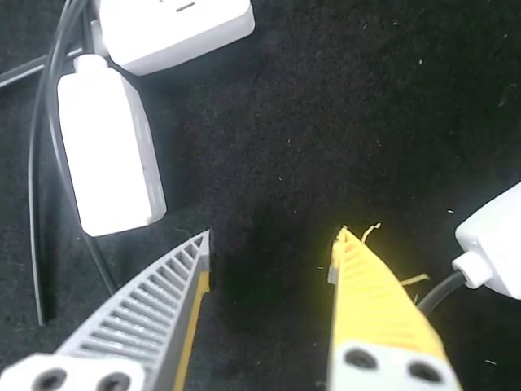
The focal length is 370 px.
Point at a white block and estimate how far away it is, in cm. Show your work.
Position in the image: (175, 33)
Edges: (102, 37), (242, 37)
Size in pixels = 242 - 102 = 140 px
True size: about 4.6 cm
Distance from the camera = focal length * true size / size in pixels = 370 * 4.6 / 140 = 12.2 cm
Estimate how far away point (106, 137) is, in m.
0.111
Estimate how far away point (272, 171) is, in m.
0.141
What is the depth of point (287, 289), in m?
0.140
